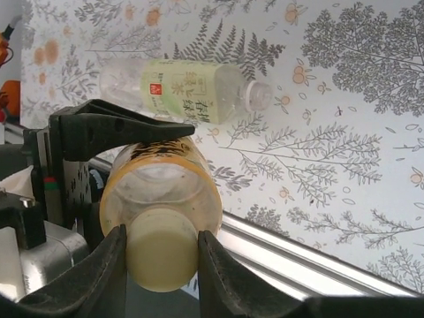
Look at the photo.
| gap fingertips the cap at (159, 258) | 14 mm. |
